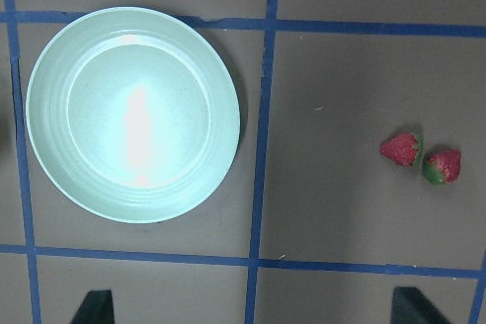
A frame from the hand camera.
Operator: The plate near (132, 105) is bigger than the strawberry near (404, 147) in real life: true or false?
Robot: true
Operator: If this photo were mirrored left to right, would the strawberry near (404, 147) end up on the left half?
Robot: yes
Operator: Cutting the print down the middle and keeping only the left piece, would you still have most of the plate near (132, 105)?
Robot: yes
